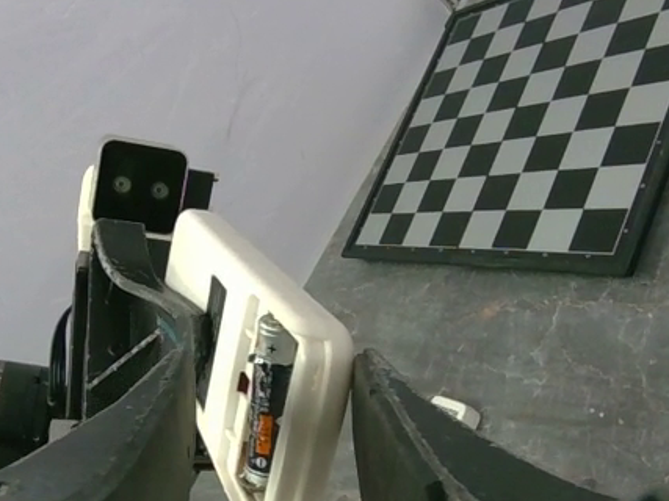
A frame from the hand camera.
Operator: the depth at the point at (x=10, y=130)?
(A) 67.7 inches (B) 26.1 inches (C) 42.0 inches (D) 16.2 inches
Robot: (B) 26.1 inches
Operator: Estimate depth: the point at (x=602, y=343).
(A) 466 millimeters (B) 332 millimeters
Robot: (A) 466 millimeters
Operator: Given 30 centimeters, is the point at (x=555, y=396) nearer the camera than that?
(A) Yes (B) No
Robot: (B) No
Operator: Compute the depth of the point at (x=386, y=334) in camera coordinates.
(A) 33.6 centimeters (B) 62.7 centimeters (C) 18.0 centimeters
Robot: (B) 62.7 centimeters
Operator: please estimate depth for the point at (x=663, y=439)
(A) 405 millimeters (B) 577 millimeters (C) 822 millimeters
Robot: (A) 405 millimeters
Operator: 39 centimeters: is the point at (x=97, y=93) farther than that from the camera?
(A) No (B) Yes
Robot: (B) Yes
